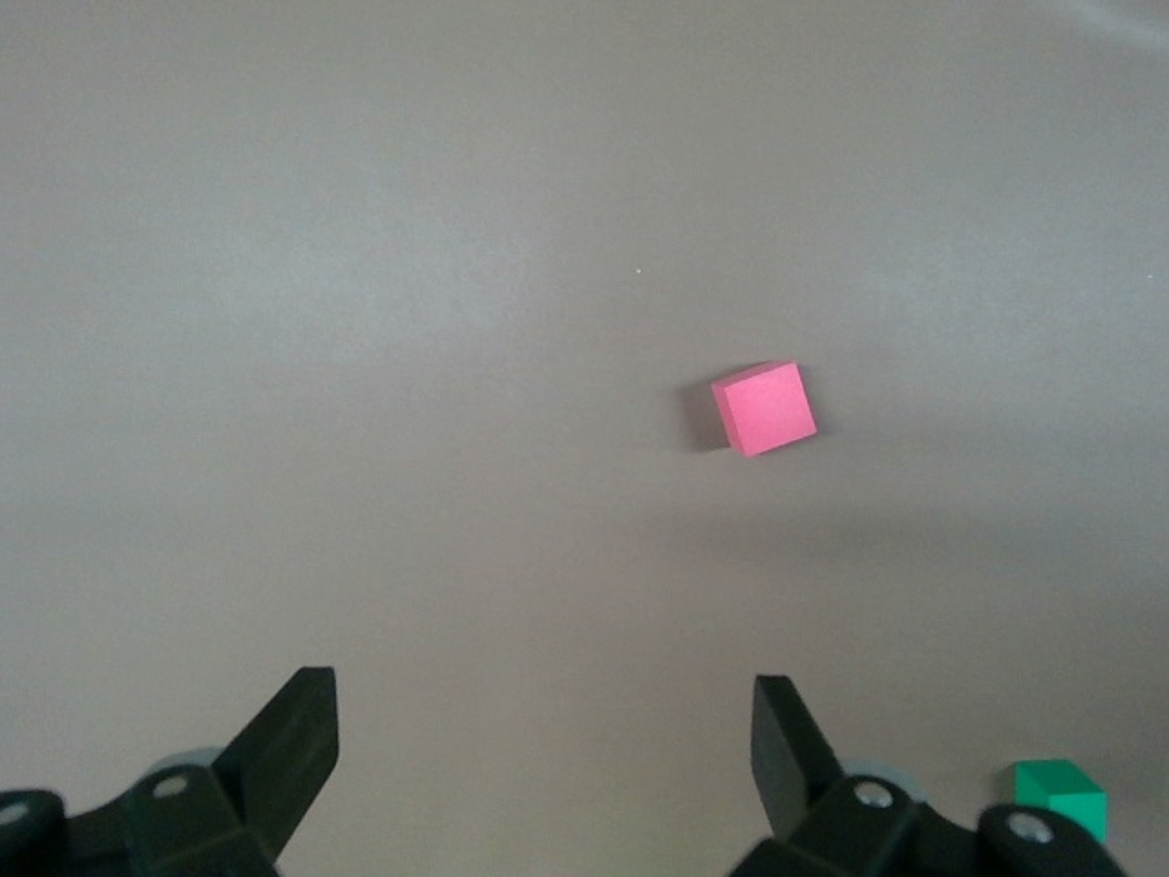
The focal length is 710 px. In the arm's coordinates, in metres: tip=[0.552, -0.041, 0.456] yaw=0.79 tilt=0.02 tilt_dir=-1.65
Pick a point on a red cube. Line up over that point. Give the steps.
Red cube: at (762, 406)
Spot straight below the gripper: (587, 464)
Gap right in the image ≈ 0.140 m
Gap up in the image ≈ 0.051 m
Image right, in the arm's axes = (cos(yaw), sin(yaw)) = (cos(0.79), sin(0.79)) = (0.704, 0.710)
Image up, in the arm's axes = (-sin(yaw), cos(yaw)) = (-0.710, 0.704)
Move = gap right × image right + gap up × image up = 0.140 × (0.704, 0.710) + 0.051 × (-0.710, 0.704) = (0.062, 0.135) m
Target = tip + move = (0.552, -0.041) + (0.062, 0.135) = (0.614, 0.094) m
Distance to move = √(0.062² + 0.135²) = 0.149 m
Lined up before the move (within 0.02 m)? 0.149 ≥ 0.02, so no
